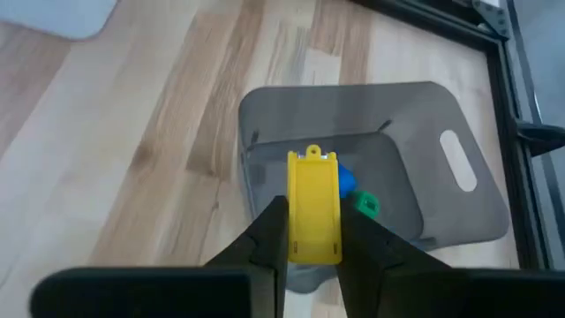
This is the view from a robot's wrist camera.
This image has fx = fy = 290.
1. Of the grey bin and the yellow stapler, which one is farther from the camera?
It's the grey bin.
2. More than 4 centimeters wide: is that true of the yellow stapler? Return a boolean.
False
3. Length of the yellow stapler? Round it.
I'd guess 4 centimeters.
